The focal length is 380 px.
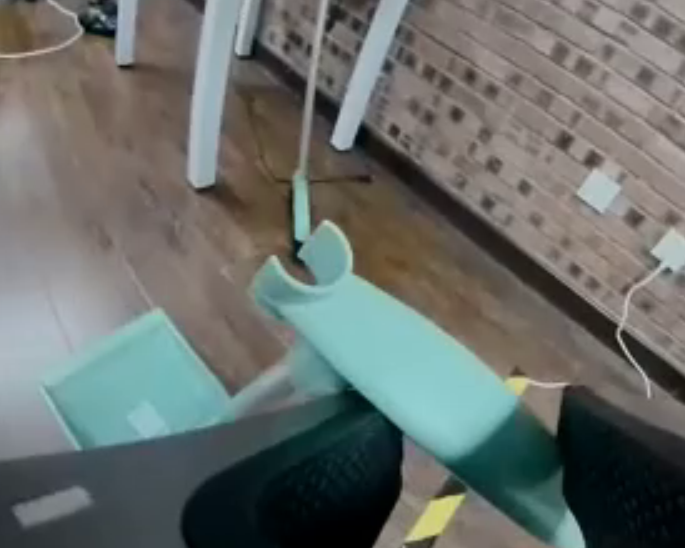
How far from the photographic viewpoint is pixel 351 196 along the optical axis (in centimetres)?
114.7

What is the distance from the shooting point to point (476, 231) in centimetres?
111.6

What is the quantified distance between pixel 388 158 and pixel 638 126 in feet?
2.636

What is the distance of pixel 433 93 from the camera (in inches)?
40.13

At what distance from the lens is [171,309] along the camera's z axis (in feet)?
2.590

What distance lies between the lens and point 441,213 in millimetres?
1184

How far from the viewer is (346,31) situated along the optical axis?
1163 millimetres

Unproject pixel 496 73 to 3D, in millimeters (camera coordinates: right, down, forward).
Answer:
(384, -535, 853)

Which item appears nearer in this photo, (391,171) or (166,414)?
(166,414)

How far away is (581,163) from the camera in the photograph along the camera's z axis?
2.600 ft

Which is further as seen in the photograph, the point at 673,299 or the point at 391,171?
the point at 391,171

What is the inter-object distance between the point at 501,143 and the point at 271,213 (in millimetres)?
654

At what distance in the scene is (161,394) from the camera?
674 mm

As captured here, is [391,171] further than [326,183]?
Yes

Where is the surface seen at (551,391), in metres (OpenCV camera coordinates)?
(0.489, 0.311, 0.828)

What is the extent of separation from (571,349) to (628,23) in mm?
881

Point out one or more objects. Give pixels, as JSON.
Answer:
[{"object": "pan", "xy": [136, 384]}]

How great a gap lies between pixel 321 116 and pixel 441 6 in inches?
25.26
